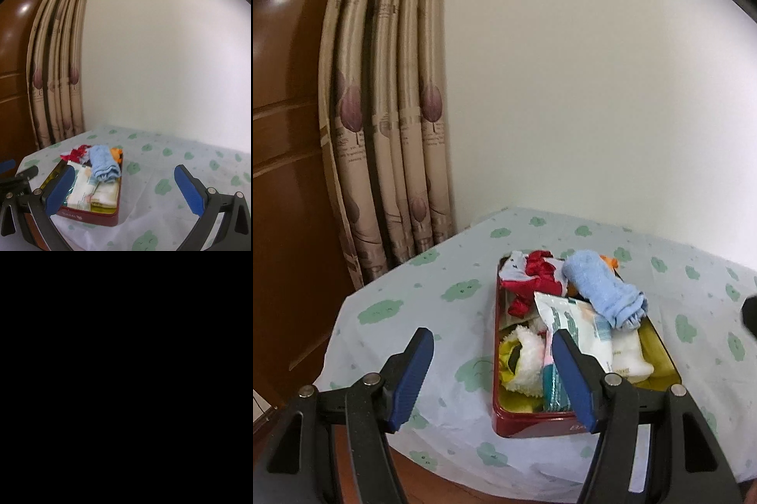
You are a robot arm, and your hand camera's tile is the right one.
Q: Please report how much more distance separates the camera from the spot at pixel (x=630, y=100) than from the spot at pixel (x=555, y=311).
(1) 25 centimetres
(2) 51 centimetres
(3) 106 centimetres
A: 1
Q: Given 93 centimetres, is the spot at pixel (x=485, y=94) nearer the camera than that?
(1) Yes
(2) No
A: 1
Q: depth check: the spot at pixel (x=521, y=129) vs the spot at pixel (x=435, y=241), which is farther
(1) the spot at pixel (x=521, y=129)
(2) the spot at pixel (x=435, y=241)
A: 2
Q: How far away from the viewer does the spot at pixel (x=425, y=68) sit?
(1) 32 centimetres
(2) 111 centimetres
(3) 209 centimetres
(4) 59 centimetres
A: 4
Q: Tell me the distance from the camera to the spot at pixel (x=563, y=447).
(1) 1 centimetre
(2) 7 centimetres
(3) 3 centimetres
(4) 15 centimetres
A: 4
